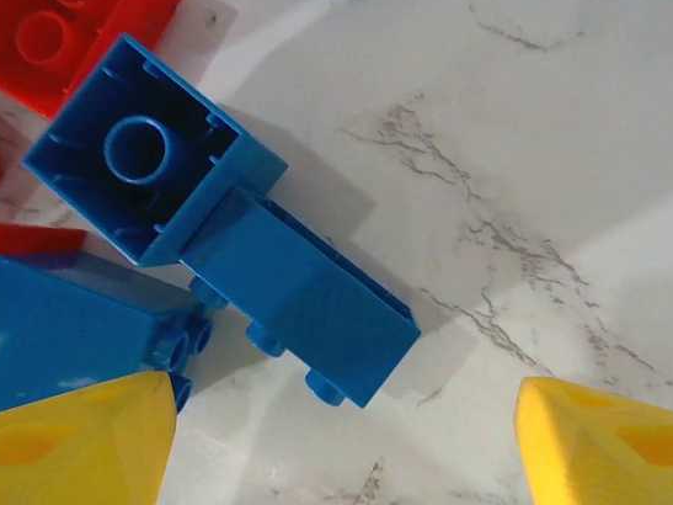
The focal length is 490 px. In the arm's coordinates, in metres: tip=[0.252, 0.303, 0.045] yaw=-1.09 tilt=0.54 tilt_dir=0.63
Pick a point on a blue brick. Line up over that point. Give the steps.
Blue brick: at (311, 304)
Spot straight below the gripper: (346, 400)
Offset right in the picture ≈ -0.006 m
Offset up in the picture ≈ 0.018 m
Picture right, in the arm's axes = (cos(yaw), sin(yaw)) = (cos(-1.09), sin(-1.09)) = (0.462, -0.887)
Picture up, in the arm's axes = (-sin(yaw), cos(yaw)) = (0.887, 0.462)
Move = offset right × picture right + offset up × picture up = -0.006 × (0.462, -0.887) + 0.018 × (0.887, 0.462) = (0.013, 0.014) m
New position = tip + move = (0.252, 0.303) + (0.013, 0.014) = (0.265, 0.317) m
Distance to move = √(0.013² + 0.014²) = 0.019 m
Lined up before moving (within 0.02 m)? 0.019 < 0.02, so yes
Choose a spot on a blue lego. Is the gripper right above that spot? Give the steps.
Blue lego: at (68, 320)
Spot straight below the gripper: (346, 400)
Offset right in the picture ≈ -0.057 m
Offset up in the picture ≈ 0.014 m
Picture right, in the arm's axes = (cos(yaw), sin(yaw)) = (cos(-1.09), sin(-1.09)) = (0.462, -0.887)
Picture up, in the arm's axes = (-sin(yaw), cos(yaw)) = (0.887, 0.462)
Move = offset right × picture right + offset up × picture up = -0.057 × (0.462, -0.887) + 0.014 × (0.887, 0.462) = (-0.014, 0.057) m
New position = tip + move = (0.252, 0.303) + (-0.014, 0.057) = (0.238, 0.360) m
Distance to move = √((-0.014)² + 0.057²) = 0.059 m
Lined up (within 0.02 m)? 0.059 ≥ 0.02, so no
